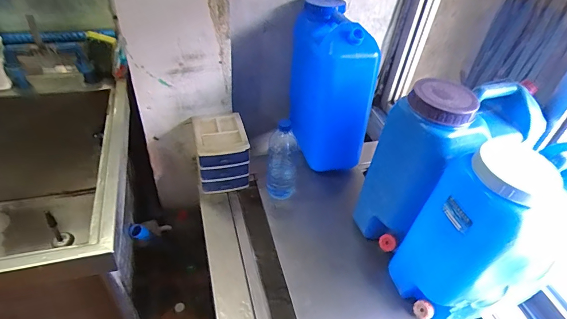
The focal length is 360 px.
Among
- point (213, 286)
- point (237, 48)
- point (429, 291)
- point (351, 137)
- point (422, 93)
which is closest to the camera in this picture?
point (422, 93)

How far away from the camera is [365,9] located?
3.936 ft

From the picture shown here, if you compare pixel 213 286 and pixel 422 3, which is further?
pixel 422 3

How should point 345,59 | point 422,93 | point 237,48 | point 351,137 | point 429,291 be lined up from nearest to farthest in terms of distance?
1. point 422,93
2. point 429,291
3. point 345,59
4. point 351,137
5. point 237,48

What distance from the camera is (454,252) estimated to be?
0.652 metres

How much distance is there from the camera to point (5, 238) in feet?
3.554

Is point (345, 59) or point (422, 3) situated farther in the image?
point (422, 3)

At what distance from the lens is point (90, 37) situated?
3.206 ft

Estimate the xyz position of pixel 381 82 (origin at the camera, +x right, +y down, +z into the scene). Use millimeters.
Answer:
(385, -304, 1411)

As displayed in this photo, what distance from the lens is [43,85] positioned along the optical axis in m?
1.023

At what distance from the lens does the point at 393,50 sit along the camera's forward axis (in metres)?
1.297

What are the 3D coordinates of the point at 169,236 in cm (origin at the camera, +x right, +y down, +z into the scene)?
(-38.7, 26.0, 121.8)

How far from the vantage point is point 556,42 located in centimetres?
112.7

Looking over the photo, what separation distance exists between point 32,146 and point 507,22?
1645 mm

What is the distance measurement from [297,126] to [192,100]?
312 millimetres

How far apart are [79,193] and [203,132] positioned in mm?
563

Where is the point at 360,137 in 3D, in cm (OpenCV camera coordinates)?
(22.9, -6.5, 106.2)

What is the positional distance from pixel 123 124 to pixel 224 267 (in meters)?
0.518

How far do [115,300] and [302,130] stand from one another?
635mm

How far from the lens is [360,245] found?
931 millimetres

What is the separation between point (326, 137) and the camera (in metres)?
1.057

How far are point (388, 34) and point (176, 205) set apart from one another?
3.143 ft
